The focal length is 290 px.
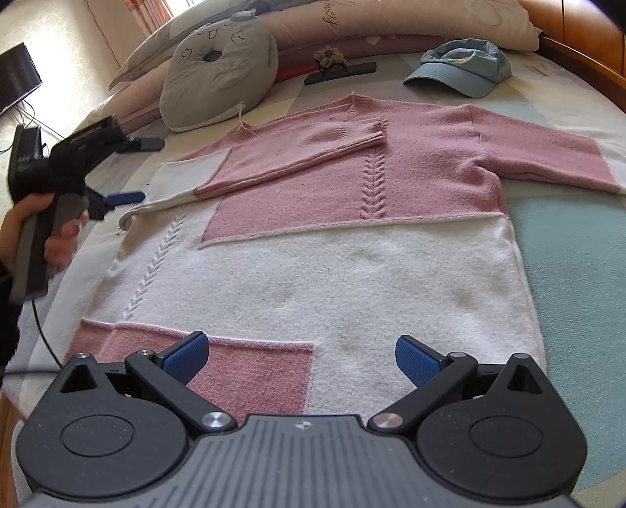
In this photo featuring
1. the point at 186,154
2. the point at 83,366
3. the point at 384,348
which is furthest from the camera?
the point at 186,154

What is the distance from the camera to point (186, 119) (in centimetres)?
55.2

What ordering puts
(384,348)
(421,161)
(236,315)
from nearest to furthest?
(384,348)
(236,315)
(421,161)

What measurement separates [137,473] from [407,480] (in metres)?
0.048

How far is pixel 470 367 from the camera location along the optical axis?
0.247ft

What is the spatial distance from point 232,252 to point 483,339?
211 mm

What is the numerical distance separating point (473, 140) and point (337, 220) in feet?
0.578

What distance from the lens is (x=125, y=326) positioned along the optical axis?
234mm

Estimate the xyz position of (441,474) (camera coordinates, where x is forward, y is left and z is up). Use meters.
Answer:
(0.038, -0.025, -0.037)

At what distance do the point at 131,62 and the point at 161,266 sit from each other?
981mm

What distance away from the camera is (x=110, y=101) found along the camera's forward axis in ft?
2.558

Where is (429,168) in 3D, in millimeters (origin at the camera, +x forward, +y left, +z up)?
(242, -116, 92)

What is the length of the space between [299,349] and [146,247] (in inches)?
9.49

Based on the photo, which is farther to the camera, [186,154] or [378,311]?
[186,154]

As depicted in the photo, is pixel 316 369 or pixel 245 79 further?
pixel 245 79

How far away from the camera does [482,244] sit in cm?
18.0

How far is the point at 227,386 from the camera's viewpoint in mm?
177

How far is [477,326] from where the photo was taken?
0.501 ft

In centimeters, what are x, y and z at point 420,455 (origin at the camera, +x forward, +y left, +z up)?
(4.5, -2.3, -3.7)

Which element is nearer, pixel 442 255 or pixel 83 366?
pixel 83 366

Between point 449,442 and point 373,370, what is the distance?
115 mm

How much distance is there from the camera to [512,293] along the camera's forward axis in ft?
0.498

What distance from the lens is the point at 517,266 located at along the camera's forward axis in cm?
15.8
